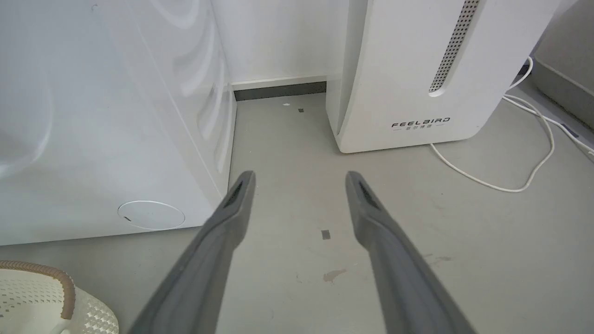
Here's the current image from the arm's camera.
What distance is the large white front-loading washing machine at (x=93, y=116) from the camera at? Give it in m. -> 0.258
Between the spot at (x=366, y=196) and the spot at (x=403, y=125), which is nearer the lens? -> spot at (x=366, y=196)
Give the depth of the spot at (x=86, y=225) relative to the camera. Give it in m. -> 0.427
Which is nearer to the camera, would you say: the spot at (x=488, y=14) or the spot at (x=534, y=262)? -> spot at (x=488, y=14)
Is it the case that the spot at (x=522, y=236) is closer to the camera than the spot at (x=105, y=96)? -> no
